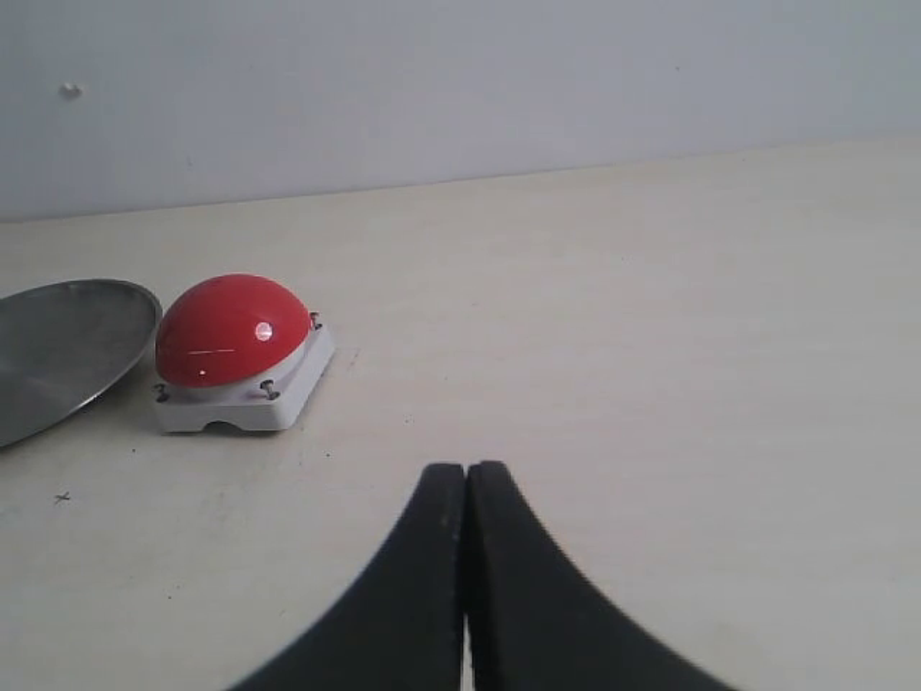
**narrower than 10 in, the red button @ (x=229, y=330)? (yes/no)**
Yes

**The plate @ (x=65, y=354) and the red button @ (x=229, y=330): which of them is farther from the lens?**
The plate

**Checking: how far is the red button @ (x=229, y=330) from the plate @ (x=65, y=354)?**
192 mm

